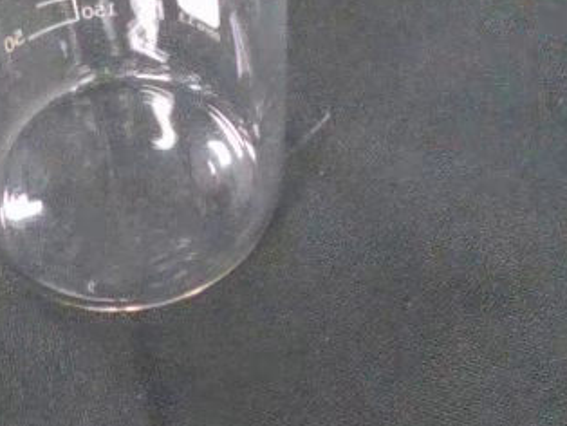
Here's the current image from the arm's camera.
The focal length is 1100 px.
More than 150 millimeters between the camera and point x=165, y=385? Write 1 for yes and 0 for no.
1
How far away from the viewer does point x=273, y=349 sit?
214 millimeters.
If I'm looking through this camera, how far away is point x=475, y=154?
238 millimeters.
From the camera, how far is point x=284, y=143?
233 millimeters.
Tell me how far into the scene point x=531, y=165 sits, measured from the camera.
237 millimeters.
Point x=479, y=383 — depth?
210 millimeters.
